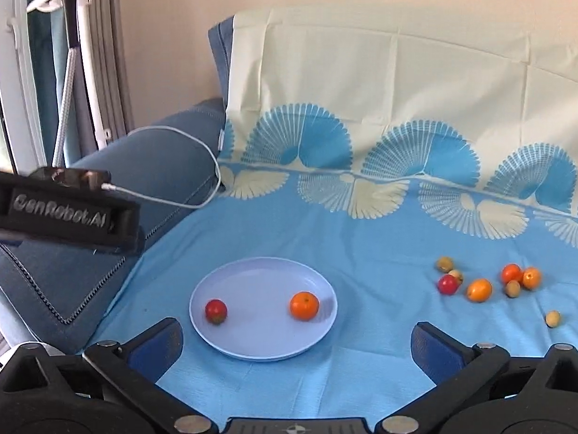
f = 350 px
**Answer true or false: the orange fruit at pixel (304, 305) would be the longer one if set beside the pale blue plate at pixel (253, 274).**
false

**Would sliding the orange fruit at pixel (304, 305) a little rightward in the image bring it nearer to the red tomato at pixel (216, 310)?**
no

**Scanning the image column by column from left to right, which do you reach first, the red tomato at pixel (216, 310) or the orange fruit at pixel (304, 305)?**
the red tomato

